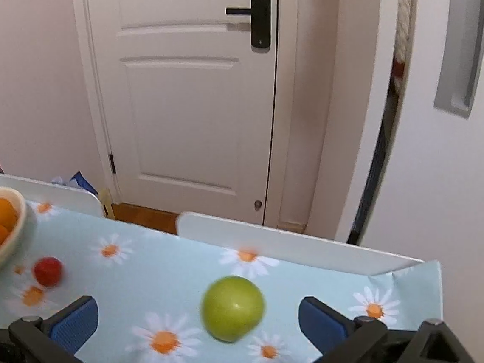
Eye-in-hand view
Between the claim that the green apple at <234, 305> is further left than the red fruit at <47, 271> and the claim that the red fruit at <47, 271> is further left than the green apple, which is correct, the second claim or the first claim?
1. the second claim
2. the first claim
1
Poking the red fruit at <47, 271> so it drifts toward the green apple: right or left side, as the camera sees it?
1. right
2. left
2
